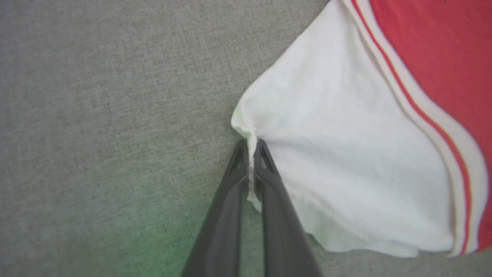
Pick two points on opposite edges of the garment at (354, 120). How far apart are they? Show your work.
True size ≈ 13.6 cm
Opposite edges: (317, 17), (403, 256)
Size in the image = sqrt((403 - 317)^2 + (256 - 17)^2) = 254 px
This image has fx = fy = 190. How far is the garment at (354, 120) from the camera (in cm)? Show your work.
Distance = focal length * true size / size in the image = 190 * 13.6 / 254 = 10.2 cm
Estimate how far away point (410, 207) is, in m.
0.093
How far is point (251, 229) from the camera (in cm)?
9.0
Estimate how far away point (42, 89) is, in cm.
9.0
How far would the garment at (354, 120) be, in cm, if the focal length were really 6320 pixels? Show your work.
Distance = focal length * true size / size in the image = 6320 * 13.6 / 254 = 338.4 cm
